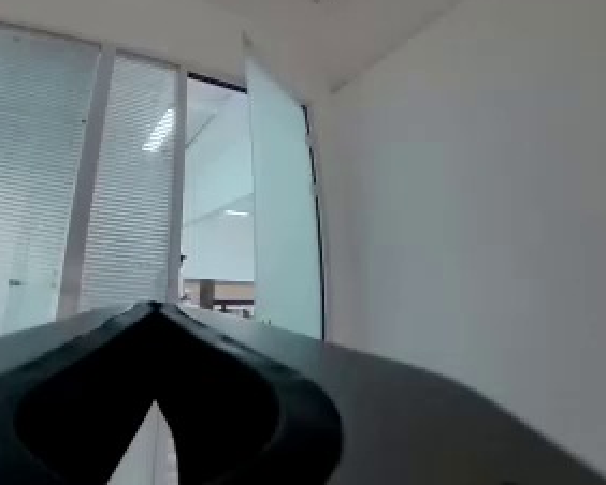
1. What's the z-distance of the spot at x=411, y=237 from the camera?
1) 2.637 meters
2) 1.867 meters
2)
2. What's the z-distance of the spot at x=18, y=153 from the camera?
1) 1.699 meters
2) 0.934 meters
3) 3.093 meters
2)
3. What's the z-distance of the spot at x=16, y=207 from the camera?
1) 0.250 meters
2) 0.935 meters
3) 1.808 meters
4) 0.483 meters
2)
